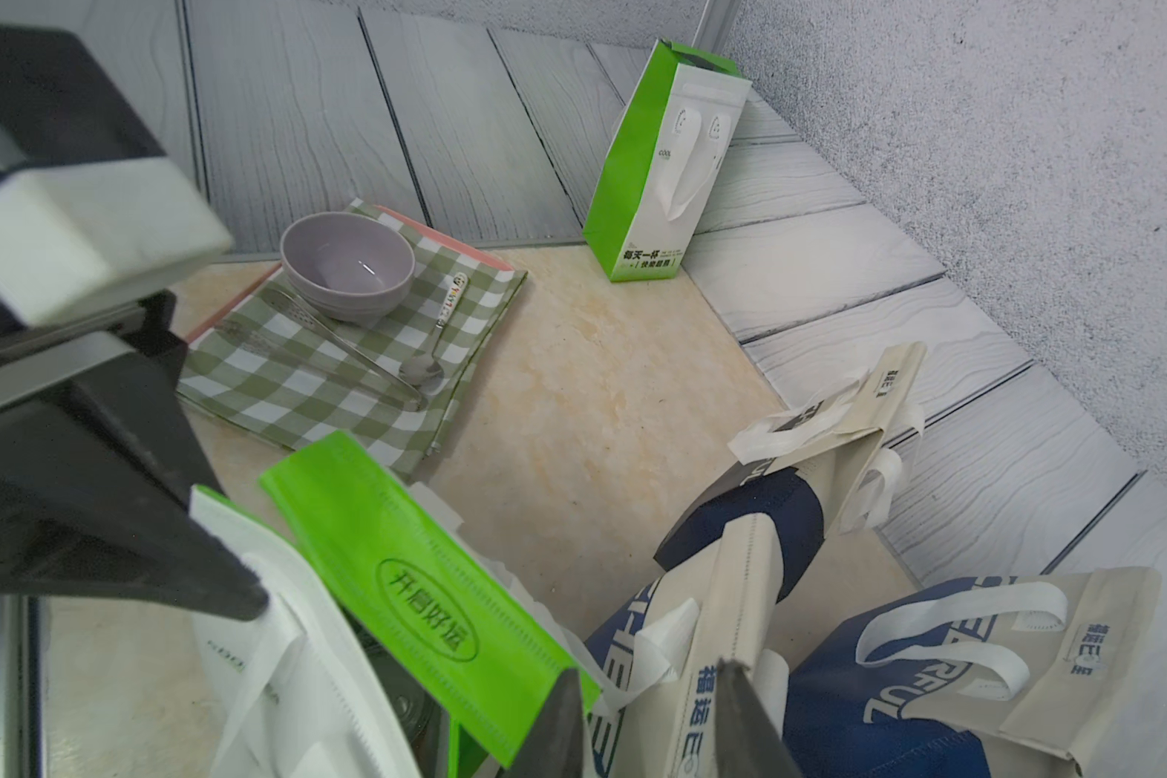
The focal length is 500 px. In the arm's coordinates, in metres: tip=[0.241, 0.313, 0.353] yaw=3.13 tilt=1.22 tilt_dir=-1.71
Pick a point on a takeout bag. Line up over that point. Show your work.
Takeout bag: pixel (814, 471)
Spot straight below the gripper: below the image
Error right in the image ≈ 0.163 m
Error up in the image ≈ 0.165 m
Image right, in the arm's axes = (cos(yaw), sin(yaw)) = (cos(3.13), sin(3.13)) = (-1.000, 0.012)
Image up, in the arm's axes = (-sin(yaw), cos(yaw)) = (-0.012, -1.000)
Move = error right * image right + error up * image up = 0.163 * (-1.000, 0.012) + 0.165 * (-0.012, -1.000) = (-0.165, -0.163) m
Goal = tip + move = (0.241, 0.313) + (-0.165, -0.163) = (0.076, 0.150) m
Distance to move = sqrt((-0.165)^2 + (-0.163)^2) = 0.232 m
Lined up before the move (within 0.02 m)? 0.232 >= 0.02, so no
